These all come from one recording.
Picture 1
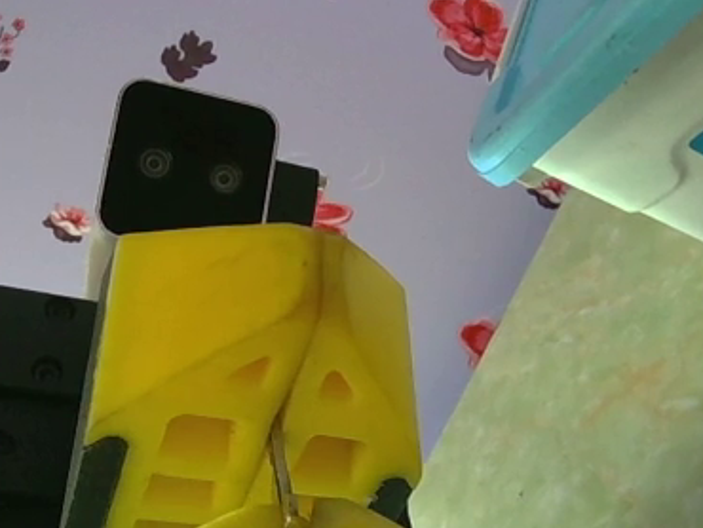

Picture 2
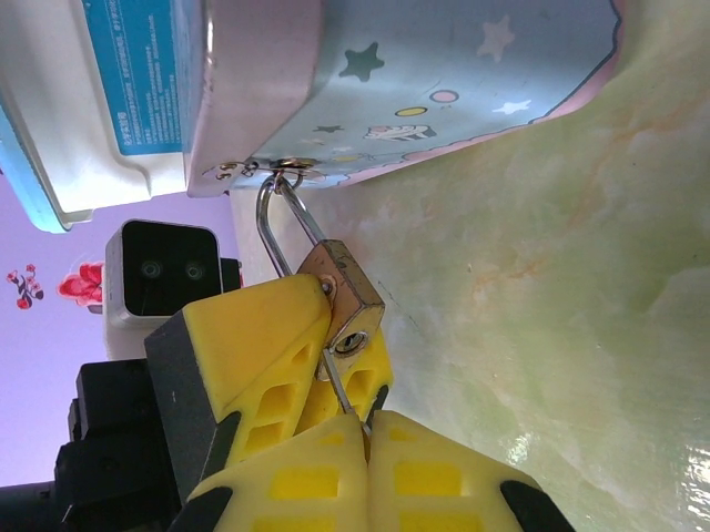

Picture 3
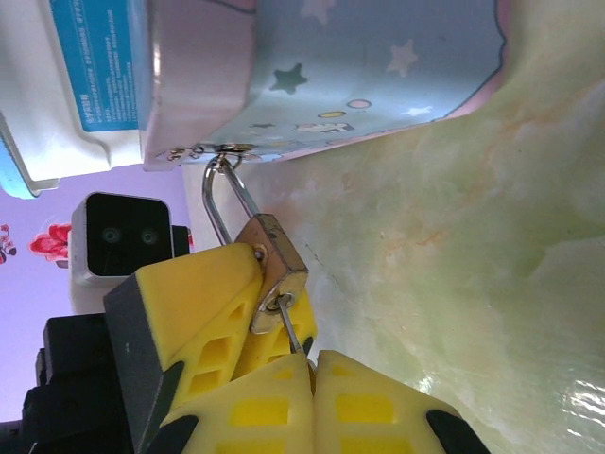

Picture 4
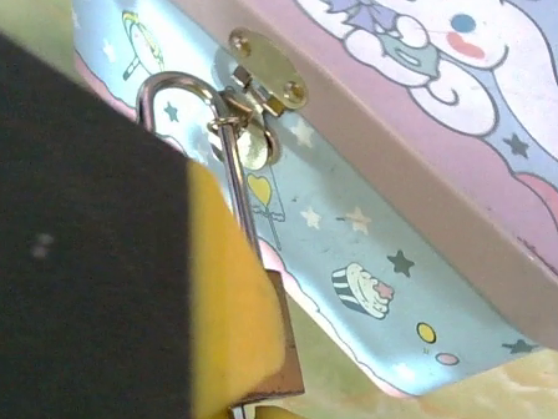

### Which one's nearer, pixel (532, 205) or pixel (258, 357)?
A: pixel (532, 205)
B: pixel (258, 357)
B

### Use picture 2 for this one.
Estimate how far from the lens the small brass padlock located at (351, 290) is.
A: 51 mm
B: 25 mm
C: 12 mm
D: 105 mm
D

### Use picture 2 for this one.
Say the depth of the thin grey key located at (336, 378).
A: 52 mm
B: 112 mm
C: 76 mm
B

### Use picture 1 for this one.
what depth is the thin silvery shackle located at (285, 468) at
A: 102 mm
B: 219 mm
A

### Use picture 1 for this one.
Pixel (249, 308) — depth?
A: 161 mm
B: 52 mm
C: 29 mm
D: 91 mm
D

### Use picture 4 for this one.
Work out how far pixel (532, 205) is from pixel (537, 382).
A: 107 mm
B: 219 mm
A

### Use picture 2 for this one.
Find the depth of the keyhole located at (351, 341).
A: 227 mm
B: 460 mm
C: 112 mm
C

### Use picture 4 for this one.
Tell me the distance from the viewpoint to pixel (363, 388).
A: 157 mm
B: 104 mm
A

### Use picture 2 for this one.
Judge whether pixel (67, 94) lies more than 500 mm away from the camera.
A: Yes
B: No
B

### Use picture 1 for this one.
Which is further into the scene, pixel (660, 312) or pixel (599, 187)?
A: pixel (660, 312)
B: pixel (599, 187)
A

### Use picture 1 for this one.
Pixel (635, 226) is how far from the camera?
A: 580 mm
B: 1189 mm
A

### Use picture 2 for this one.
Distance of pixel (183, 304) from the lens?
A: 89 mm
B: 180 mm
B

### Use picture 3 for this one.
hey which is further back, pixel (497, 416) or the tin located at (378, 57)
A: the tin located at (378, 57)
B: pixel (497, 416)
B

